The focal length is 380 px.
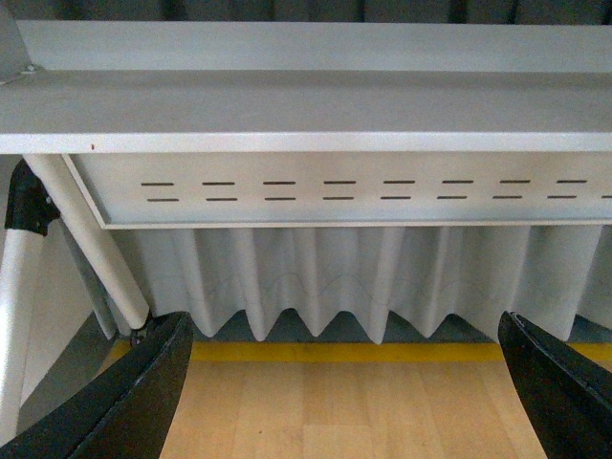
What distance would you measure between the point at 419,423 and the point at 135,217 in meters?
0.593

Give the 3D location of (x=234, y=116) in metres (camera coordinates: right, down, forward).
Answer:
(-0.080, -0.134, 0.431)

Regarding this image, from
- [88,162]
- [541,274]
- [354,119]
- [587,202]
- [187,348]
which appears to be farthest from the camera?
[541,274]

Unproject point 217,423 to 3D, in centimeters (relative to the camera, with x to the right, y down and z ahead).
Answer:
(-15.5, 33.2, 66.9)

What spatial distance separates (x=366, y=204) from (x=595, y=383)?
1.696 ft

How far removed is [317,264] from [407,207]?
19.9cm

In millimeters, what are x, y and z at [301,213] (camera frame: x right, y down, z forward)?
(-6, -33, 598)

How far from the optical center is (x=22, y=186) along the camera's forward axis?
469mm

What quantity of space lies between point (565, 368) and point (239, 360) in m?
0.774

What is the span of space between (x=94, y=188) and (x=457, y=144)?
49.3 cm

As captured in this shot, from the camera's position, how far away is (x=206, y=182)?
0.547 m

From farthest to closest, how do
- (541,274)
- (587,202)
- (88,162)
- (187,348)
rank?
(541,274)
(587,202)
(88,162)
(187,348)

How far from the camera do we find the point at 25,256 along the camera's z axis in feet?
1.480

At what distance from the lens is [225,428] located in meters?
0.660

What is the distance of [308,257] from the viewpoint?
0.665m

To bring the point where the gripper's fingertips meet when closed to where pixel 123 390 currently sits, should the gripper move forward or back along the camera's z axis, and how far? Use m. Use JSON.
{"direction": "back", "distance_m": 0.031}

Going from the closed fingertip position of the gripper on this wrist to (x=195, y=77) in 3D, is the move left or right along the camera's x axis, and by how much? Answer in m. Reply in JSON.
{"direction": "left", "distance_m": 0.140}

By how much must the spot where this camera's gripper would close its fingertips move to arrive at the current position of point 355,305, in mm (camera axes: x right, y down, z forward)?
(90, 119, 660)

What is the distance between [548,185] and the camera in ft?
1.834

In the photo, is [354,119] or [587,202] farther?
[587,202]

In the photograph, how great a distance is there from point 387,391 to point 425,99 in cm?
53.2

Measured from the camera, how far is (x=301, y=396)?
71.7 cm

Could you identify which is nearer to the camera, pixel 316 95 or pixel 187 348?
pixel 187 348

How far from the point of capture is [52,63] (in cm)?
43.6

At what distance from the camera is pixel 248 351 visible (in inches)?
31.93

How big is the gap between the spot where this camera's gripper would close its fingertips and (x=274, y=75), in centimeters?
40.6

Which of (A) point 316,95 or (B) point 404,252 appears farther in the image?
(B) point 404,252
